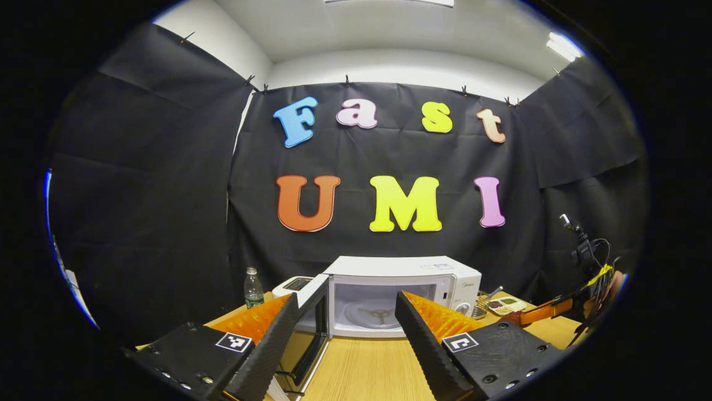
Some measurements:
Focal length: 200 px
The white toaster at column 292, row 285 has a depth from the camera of 51.8 centimeters.
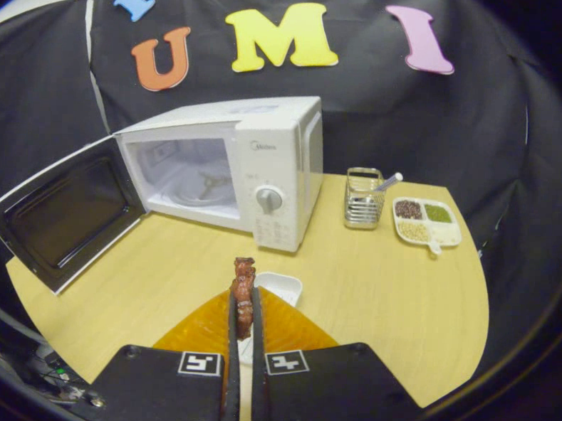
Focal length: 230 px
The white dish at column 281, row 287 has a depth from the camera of 32.8 centimeters.
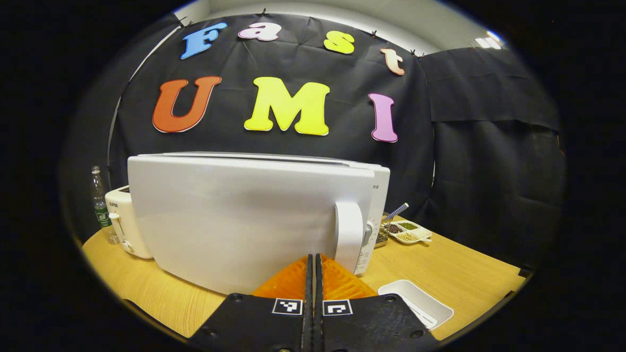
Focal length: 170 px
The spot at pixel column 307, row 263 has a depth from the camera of 11.7 centimeters.
